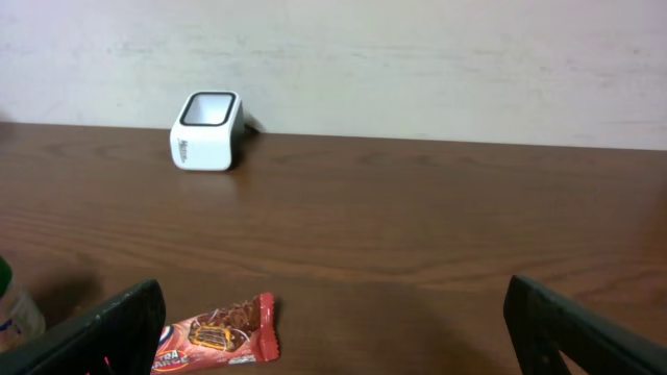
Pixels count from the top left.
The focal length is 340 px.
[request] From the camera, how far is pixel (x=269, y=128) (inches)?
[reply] 24.3 inches
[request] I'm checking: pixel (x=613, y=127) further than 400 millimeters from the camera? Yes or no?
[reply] yes
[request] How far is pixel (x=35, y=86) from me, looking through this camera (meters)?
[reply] 0.630 meters
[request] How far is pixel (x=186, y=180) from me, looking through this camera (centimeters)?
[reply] 47.3 centimeters
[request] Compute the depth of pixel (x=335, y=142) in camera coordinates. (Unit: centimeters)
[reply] 58.3 centimeters
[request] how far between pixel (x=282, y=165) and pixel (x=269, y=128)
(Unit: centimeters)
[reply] 13.4 centimeters
